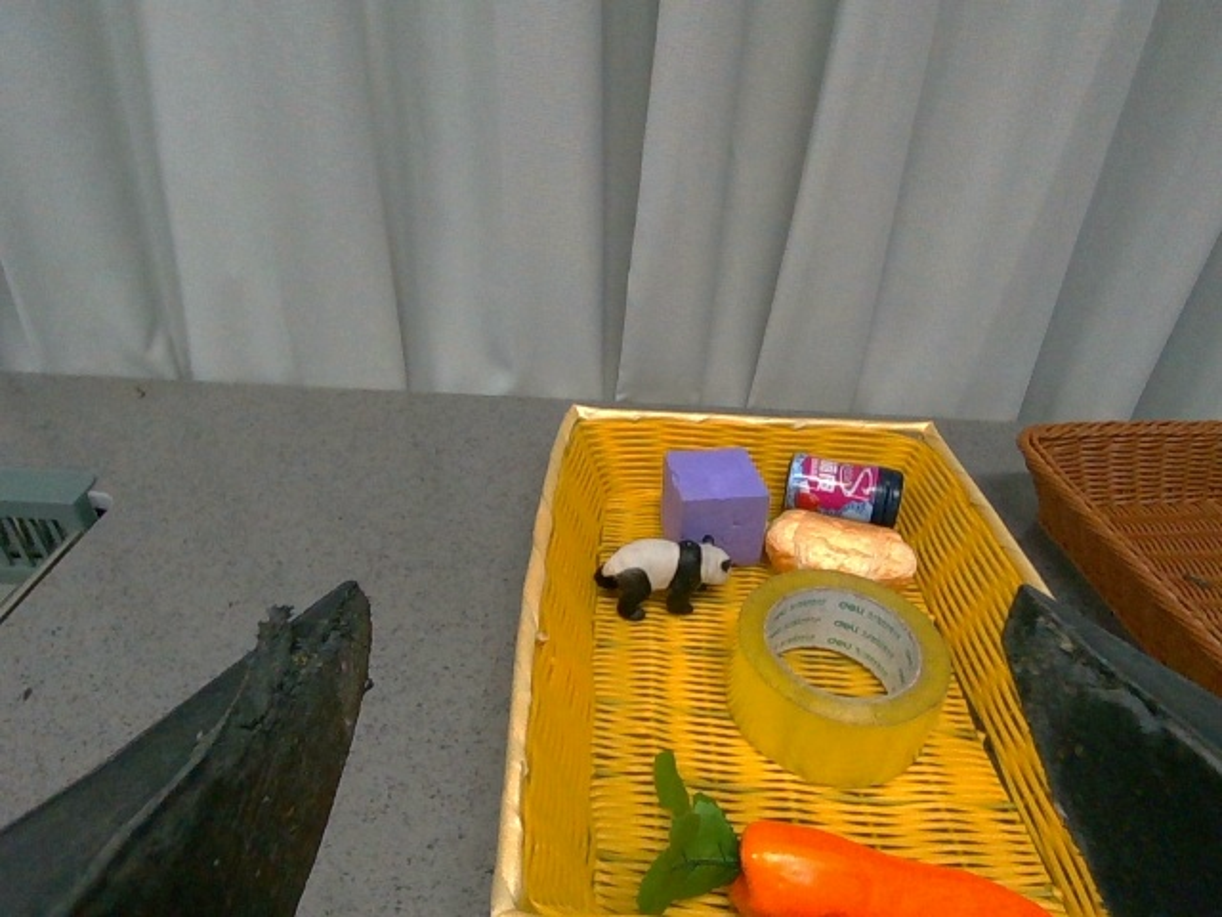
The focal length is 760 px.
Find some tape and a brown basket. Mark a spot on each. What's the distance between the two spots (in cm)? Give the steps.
Tape: pixel (837, 740), depth ≈ 36.8 cm
Brown basket: pixel (1131, 488), depth ≈ 61.0 cm
Gap in the image plane ≈ 33.2 cm
Depth gap = 61.0 - 36.8 = 24.2 cm
Straight-line distance = √(gap in the image plane² + depth gap²) = √(33.2² + 24.2²) = 41.1 cm
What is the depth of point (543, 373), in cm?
71.4
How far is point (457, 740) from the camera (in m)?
0.405
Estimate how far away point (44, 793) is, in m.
0.371
